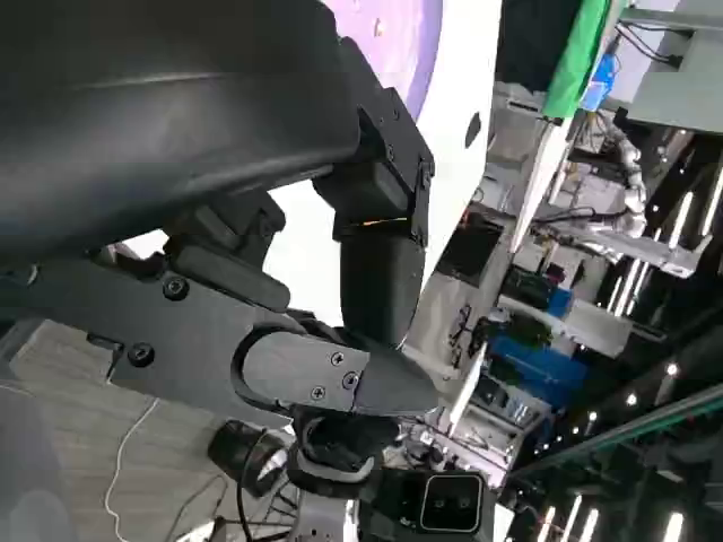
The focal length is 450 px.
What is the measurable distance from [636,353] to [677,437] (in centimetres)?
105.5

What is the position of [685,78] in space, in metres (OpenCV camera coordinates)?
(0.869, -0.534, 1.203)

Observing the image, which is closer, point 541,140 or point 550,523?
point 541,140

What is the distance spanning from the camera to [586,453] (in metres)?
4.212

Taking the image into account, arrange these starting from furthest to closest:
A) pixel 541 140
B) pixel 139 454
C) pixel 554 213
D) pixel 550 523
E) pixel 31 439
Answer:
pixel 550 523
pixel 554 213
pixel 139 454
pixel 541 140
pixel 31 439

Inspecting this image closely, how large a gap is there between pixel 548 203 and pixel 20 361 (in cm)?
246.6

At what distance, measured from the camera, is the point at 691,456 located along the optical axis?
3.211m

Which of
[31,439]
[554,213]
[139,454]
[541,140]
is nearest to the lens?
[31,439]

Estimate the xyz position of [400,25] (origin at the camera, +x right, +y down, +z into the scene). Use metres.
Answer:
(0.027, -0.204, 0.363)

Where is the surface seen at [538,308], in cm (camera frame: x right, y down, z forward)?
(183.5, 39.0, 477.8)

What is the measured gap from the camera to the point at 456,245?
8.184 feet

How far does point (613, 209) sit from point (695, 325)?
2151 mm

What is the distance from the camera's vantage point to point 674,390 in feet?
12.293

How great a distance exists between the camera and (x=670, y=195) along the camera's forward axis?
4.018 metres

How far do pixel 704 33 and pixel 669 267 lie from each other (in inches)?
47.04

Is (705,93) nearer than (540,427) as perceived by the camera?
Yes

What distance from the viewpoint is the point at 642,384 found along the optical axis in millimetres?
3926

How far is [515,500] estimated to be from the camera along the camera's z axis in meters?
4.639

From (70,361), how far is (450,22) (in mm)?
1031

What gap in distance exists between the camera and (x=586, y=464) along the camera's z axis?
428.2 centimetres

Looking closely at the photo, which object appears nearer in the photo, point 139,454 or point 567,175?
point 139,454

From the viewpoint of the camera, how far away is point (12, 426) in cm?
32.8

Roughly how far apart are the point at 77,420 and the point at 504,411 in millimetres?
4563
